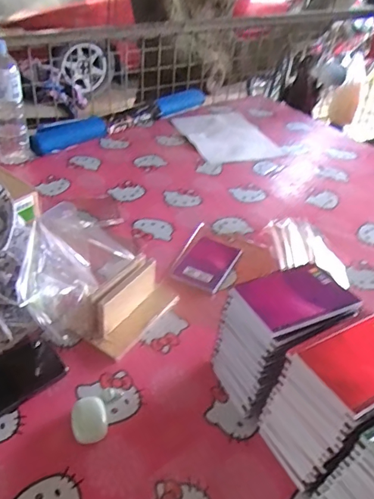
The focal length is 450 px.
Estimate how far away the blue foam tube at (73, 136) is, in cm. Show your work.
Edges: (30, 145), (105, 122)
Actual size ≈ 20.3 cm
Size in the image = √((105 − 30)² + (145 − 122)²) = 78 px
Depth = focal length × actual size / size in the image = 450 × 20.3 / 78 = 117.1 cm
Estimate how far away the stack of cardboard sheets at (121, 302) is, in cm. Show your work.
Edges: (80, 334), (156, 264)
Actual size ≈ 15.7 cm
Size in the image = √((156 − 80)² + (334 − 264)²) = 103 px
Depth = focal length × actual size / size in the image = 450 × 15.7 / 103 = 68.6 cm
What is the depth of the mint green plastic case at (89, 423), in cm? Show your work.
Edges: (89, 396), (89, 444)
Actual size ≈ 5.9 cm
Size in the image = 444 − 396 = 48 px
Depth = focal length × actual size / size in the image = 450 × 5.9 / 48 = 55.3 cm
